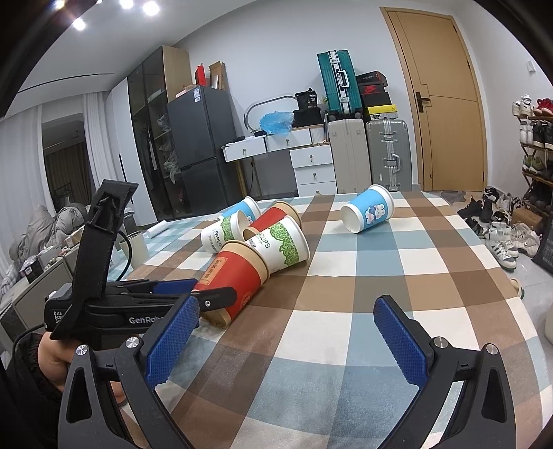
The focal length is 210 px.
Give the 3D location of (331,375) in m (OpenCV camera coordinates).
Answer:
(0.037, 0.111, 0.144)

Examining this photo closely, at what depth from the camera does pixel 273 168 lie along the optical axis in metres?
2.239

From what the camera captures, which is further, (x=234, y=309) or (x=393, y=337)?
(x=234, y=309)

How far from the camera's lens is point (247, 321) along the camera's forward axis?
0.223m

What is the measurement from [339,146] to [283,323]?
1650 millimetres

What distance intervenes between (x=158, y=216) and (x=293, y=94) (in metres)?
2.355

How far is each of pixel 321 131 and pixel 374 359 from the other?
1.792 metres

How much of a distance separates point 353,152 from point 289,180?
33.54 inches

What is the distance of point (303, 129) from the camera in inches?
63.00

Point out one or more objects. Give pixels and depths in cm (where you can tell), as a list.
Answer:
- grey tumbler (137, 245): 52.8 cm
- shoe-strewn floor (501, 235)

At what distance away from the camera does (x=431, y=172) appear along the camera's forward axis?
5.963 ft

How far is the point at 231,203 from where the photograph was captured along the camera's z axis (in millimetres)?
2128

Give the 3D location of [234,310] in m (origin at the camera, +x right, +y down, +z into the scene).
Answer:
(-0.054, 0.077, 0.213)

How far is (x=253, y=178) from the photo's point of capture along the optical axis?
2.343m

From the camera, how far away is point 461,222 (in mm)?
309

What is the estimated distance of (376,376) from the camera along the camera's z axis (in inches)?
5.17

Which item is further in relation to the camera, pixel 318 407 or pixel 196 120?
pixel 196 120

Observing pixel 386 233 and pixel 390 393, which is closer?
pixel 390 393
